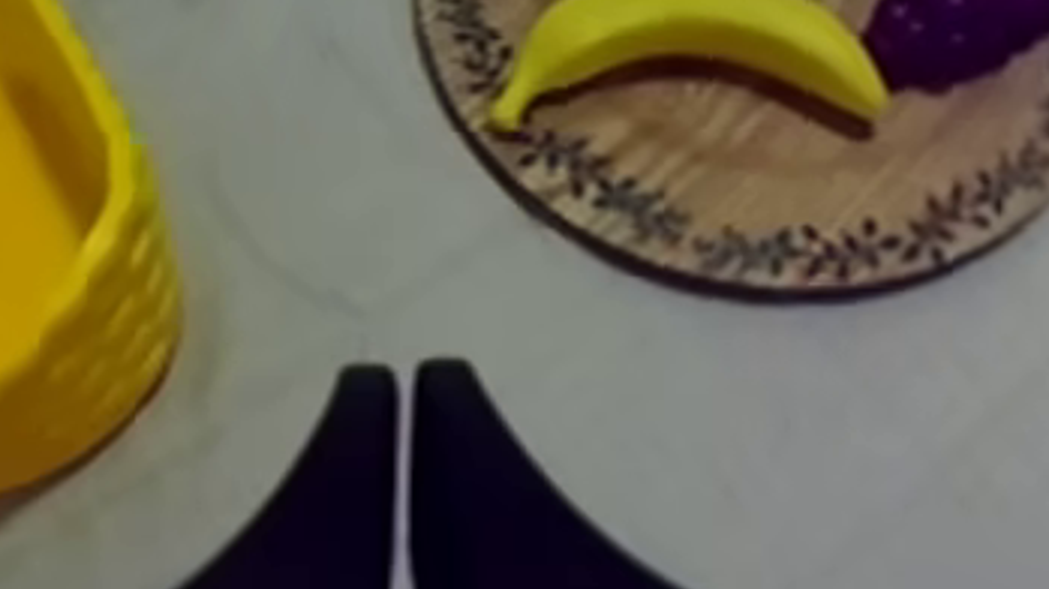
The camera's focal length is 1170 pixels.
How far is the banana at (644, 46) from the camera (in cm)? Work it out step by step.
Actual size ≈ 13.3 cm
Edges: (522, 51), (858, 40)
Size in pixels = √((858 - 522)² + (51 - 40)²) = 336 px
Depth = focal length · actual size / size in pixels = 1170 · 13.3 / 336 = 46.3 cm
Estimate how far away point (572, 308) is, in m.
0.428
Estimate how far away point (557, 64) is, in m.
0.448
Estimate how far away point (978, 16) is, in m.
0.404
